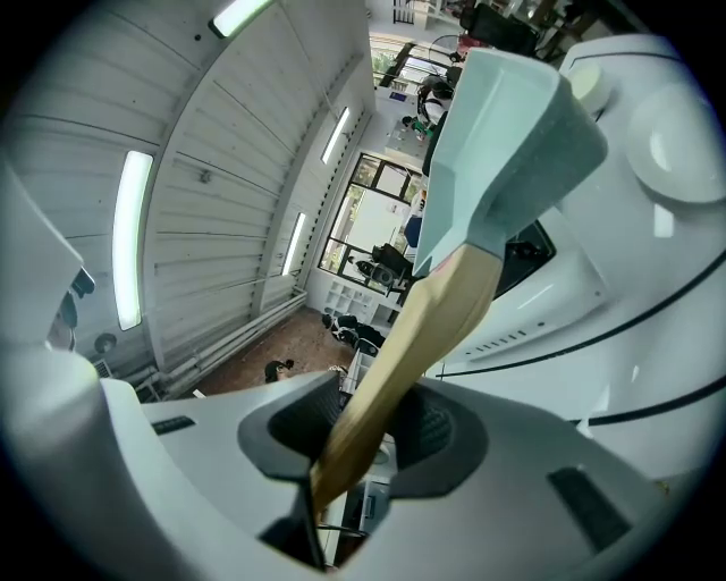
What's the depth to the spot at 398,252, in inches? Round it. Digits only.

80

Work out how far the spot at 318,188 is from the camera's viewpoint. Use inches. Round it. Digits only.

137

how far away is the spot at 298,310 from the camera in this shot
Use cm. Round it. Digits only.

435

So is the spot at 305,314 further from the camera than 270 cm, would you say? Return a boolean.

true

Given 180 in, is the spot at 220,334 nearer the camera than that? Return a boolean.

true

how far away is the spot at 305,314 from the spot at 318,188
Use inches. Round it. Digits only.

121

